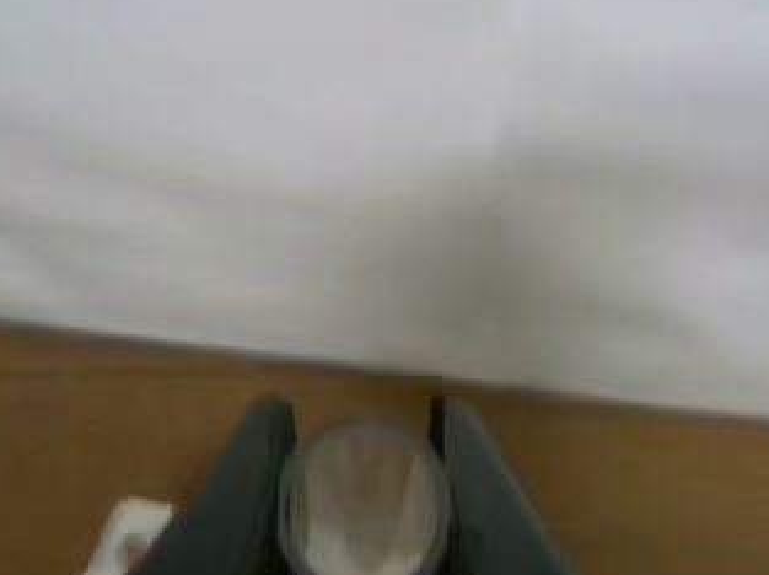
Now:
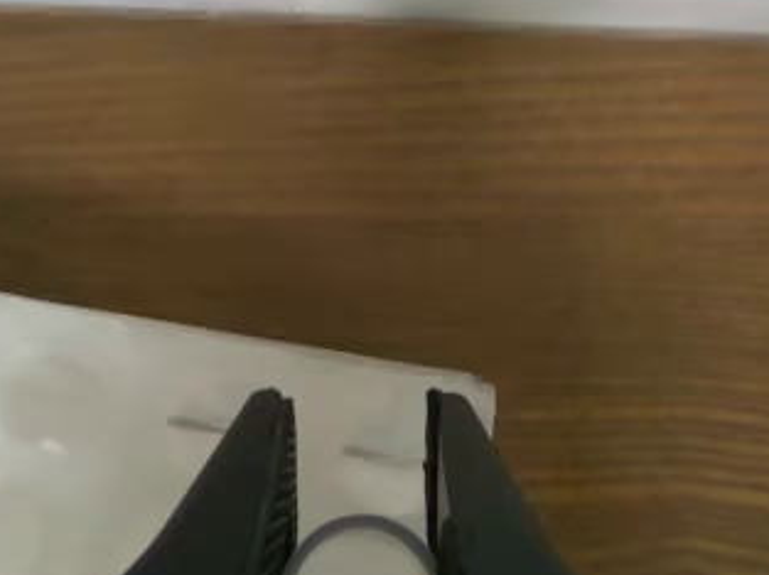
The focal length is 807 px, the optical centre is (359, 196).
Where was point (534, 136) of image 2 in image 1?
[611, 477]
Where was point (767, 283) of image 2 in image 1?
out of view
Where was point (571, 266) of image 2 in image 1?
[636, 574]
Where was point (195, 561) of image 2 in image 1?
on the gripper
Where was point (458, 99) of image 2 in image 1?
[560, 445]
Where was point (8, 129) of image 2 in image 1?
hidden
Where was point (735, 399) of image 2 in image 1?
out of view
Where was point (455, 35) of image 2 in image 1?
[558, 398]
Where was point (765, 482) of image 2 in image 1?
out of view
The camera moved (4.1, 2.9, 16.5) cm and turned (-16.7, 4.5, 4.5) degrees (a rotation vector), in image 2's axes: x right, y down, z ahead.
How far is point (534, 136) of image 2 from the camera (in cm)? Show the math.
Match in image 1: (611, 477)
Lens distortion: small
With the camera's turn undone = (611, 477) rotated by (16.7, -4.5, -4.5) degrees = (542, 212)
Parallax in y = 212 - 136 = 76 px
Pixels from centre = 212 - 196 = 16 px
Depth = (focal length * move down - pixels from centre * move ahead) / parallax = (807 * 2.9 - 16 * 16.5) / 76 = (2340.3 - 264) / 76 = 2076.3 / 76 = 27.3 cm
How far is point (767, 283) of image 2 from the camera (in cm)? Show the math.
Match in image 1: out of view, so can't triangulate
Depth: about 24.3 cm
